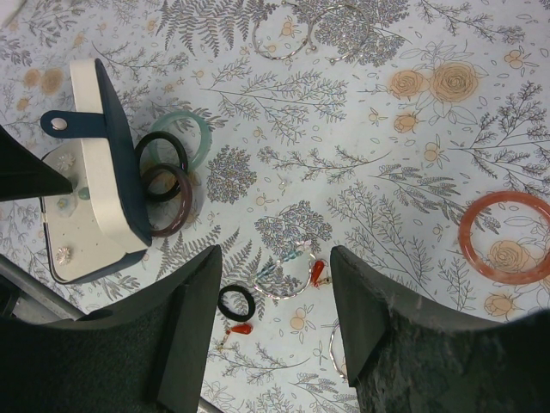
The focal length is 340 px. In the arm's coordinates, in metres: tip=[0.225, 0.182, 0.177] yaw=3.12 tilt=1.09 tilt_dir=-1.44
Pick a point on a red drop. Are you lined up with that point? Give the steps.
Red drop: at (318, 272)
Where the gripper would land if lowered straight down: (333, 264)
Error right in the image: about -0.014 m
Error up in the image: about -0.007 m
Image right, in the arm's axes = (cos(yaw), sin(yaw)) = (cos(3.12), sin(3.12)) = (-1.000, 0.022)
Image up, in the arm's axes = (-sin(yaw), cos(yaw)) = (-0.022, -1.000)
Move = error right * image right + error up * image up = -0.014 * (-1.000, 0.022) + (-0.007) * (-0.022, -1.000) = (0.014, 0.007) m
New position = tip + move = (0.225, 0.182) + (0.014, 0.007) = (0.239, 0.189) m
Distance to move = sqrt(0.014^2 + 0.007^2) = 0.016 m
Lined up (within 0.02 m)? 0.016 < 0.02, so yes
